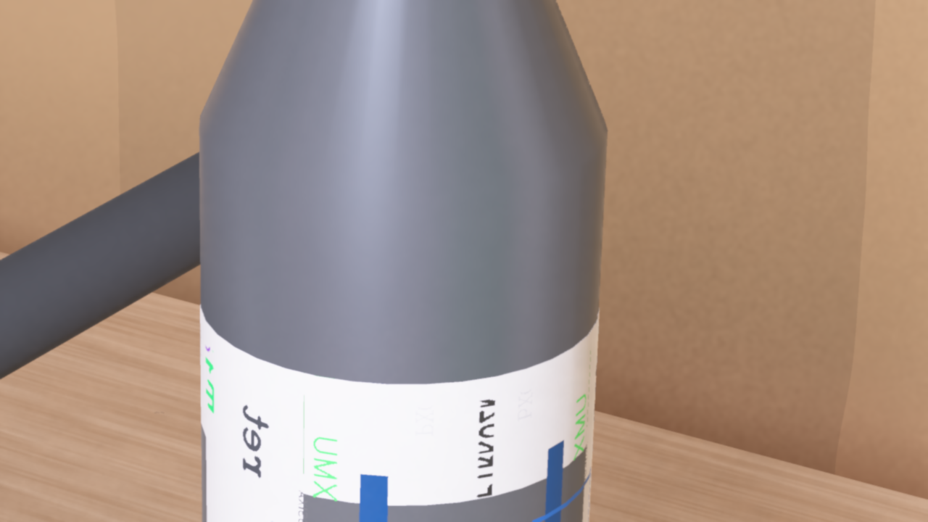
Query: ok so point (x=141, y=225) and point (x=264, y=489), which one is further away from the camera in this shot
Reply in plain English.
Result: Comparing how far point (x=141, y=225) and point (x=264, y=489) are from the camera, the farther is point (x=141, y=225).
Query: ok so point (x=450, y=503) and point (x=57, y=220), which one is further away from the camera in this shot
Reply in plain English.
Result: Comparing how far point (x=450, y=503) and point (x=57, y=220) are from the camera, the farther is point (x=57, y=220).
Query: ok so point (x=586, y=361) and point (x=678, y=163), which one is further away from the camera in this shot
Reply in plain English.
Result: Comparing how far point (x=586, y=361) and point (x=678, y=163) are from the camera, the farther is point (x=678, y=163).
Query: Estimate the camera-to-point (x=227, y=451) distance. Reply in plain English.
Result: Point (x=227, y=451) is at a depth of 21.2 in.
